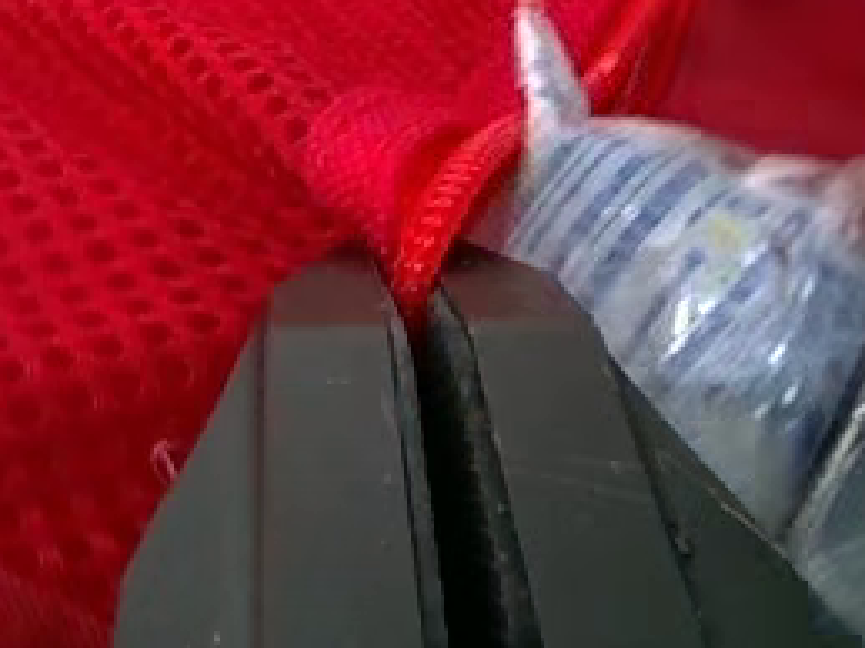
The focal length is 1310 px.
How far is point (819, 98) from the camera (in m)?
0.177
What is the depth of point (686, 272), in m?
0.102
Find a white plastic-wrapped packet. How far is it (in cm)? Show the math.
Location: (736, 278)
Edge pixels: (522, 182), (864, 357)
Size in pixels = √((864 - 522)² + (357 - 182)²) = 384 px
Physical size ≈ 2.8 cm
Depth = focal length · physical size / size in pixels = 1310 · 2.8 / 384 = 9.6 cm
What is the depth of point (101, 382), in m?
0.102
